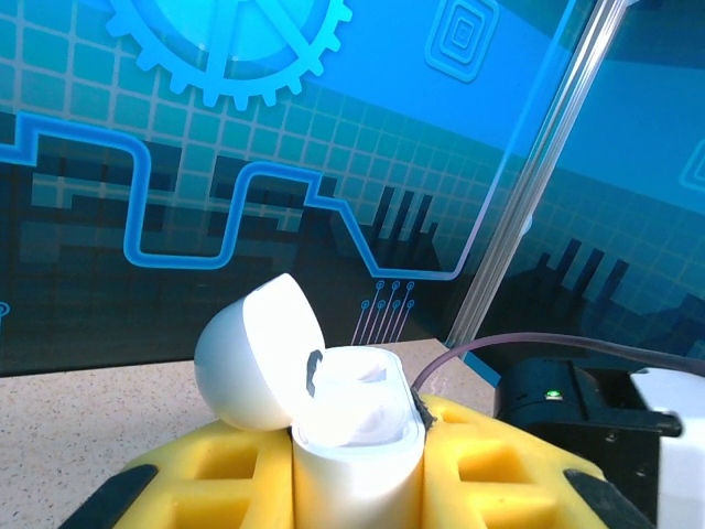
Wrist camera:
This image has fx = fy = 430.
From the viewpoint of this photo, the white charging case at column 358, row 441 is 6.9cm away.
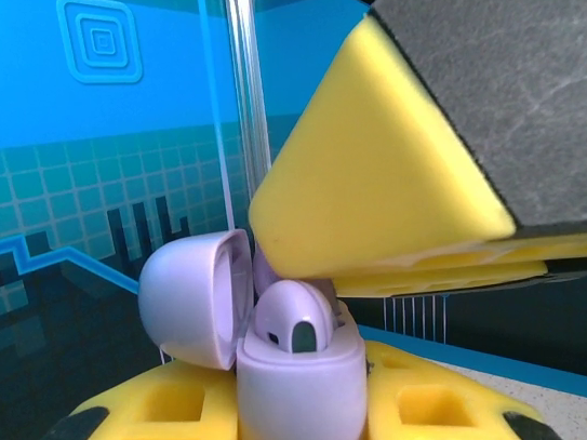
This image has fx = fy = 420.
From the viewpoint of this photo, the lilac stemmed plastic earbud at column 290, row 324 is 6.2cm away.
